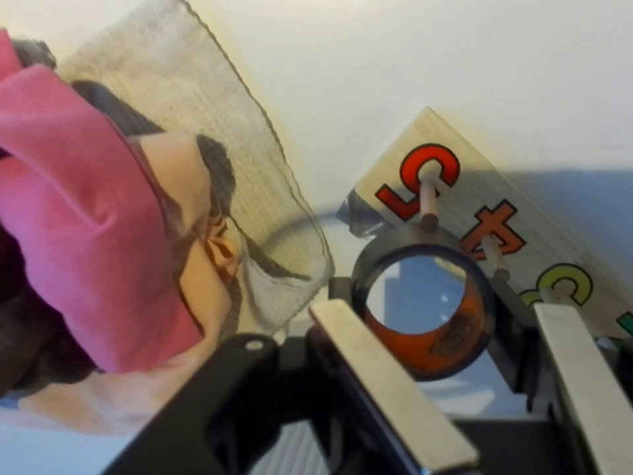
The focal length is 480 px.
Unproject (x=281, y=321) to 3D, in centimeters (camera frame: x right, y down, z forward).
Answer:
(-2.0, 4.9, 28.0)

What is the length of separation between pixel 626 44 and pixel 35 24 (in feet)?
0.946

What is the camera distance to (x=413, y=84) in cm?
22.9

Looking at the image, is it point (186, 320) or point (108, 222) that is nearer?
point (108, 222)

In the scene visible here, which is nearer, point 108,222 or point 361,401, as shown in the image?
point 361,401

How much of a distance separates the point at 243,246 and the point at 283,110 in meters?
0.075

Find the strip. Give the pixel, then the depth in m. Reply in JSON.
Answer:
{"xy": [532, 259], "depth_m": 0.236}

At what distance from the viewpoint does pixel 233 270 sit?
27.5 centimetres

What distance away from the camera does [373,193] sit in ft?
0.793

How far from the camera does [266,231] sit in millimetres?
272

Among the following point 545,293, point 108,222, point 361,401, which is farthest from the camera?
point 545,293

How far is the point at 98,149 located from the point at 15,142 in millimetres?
30

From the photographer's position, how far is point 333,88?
0.238 meters

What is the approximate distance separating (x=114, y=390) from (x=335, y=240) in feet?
0.495

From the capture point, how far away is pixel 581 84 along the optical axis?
213 mm

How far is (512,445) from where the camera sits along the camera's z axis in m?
0.084

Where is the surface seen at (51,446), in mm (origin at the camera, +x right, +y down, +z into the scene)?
(-219, 173, 407)

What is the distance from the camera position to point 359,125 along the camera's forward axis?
24.2 centimetres

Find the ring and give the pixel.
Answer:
(432, 353)
